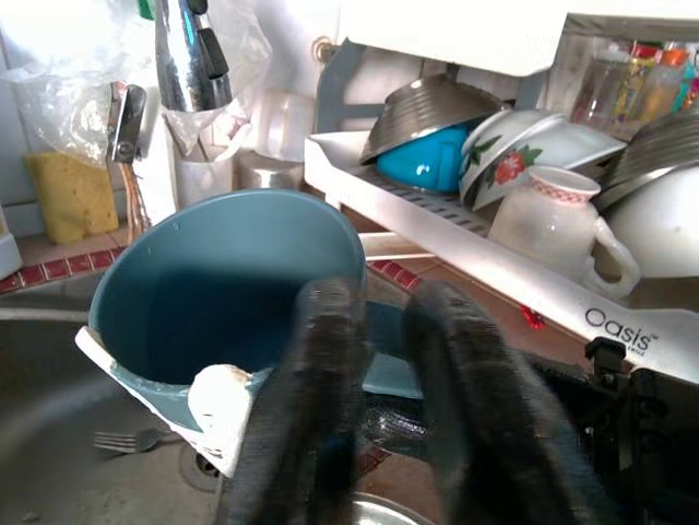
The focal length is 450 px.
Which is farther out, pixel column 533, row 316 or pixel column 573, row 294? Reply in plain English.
That's pixel column 533, row 316.

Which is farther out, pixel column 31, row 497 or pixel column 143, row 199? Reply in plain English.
That's pixel column 143, row 199.

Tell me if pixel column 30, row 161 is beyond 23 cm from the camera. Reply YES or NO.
YES

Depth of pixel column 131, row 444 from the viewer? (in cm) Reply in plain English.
Around 44 cm.

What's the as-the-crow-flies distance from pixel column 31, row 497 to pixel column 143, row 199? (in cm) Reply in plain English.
Straight line: 29 cm.

